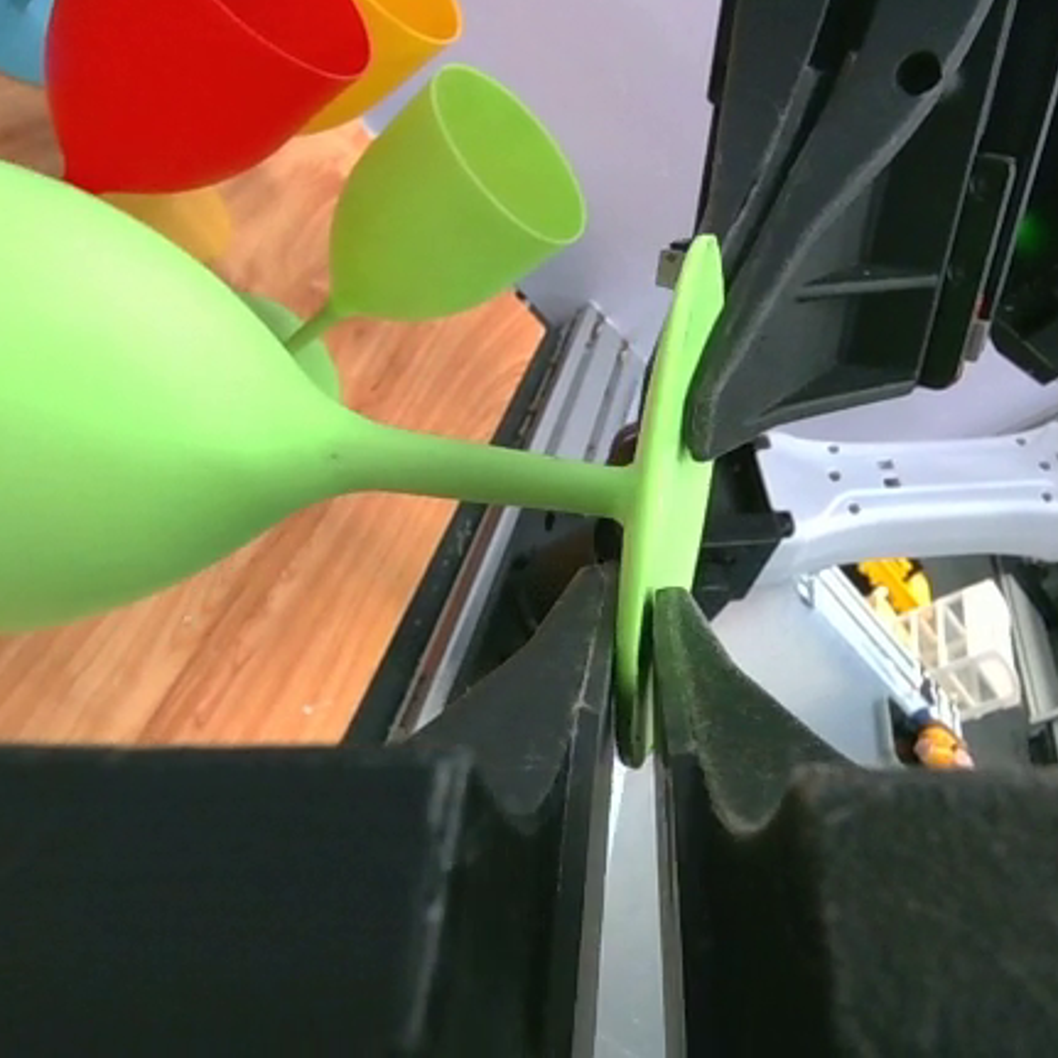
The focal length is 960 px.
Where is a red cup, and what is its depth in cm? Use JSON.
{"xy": [207, 28], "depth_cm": 27.2}
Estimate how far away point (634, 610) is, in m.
0.125
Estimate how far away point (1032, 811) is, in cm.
3.3
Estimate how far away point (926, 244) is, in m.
0.196
